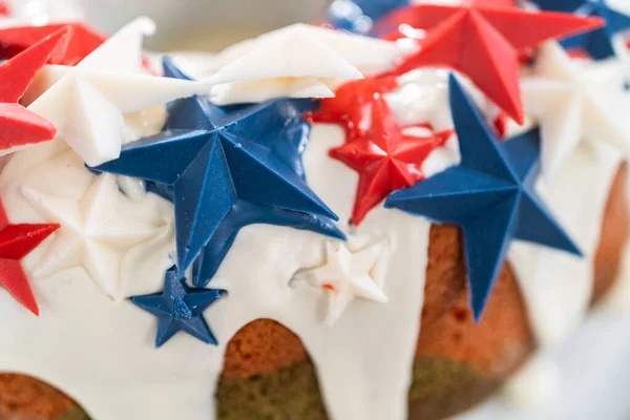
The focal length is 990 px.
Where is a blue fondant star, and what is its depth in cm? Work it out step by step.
Pixel: (223, 177)
Edges: (128, 144), (342, 234)
Apparent span = sqrt((342 - 128)^2 + (234 - 144)^2) = 232 px
Actual span: about 4.7 cm
Depth = focal length * actual span / apparent span = 990 * 4.7 / 232 = 20.1 cm
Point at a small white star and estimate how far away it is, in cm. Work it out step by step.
Pixel: (297, 64)
Edges: (209, 79), (398, 47)
Apparent span = sqrt((398 - 209)^2 + (79 - 47)^2) = 192 px
Actual span: about 4.0 cm
Depth = focal length * actual span / apparent span = 990 * 4.0 / 192 = 20.6 cm
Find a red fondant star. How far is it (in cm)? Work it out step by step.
Pixel: (385, 159)
Edges: (352, 221), (404, 133)
Apparent span = sqrt((404 - 352)^2 + (221 - 133)^2) = 102 px
Actual span: about 2.2 cm
Depth = focal length * actual span / apparent span = 990 * 2.2 / 102 = 21.4 cm
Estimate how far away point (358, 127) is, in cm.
21.4
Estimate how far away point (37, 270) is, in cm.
20.2
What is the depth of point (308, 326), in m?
0.217
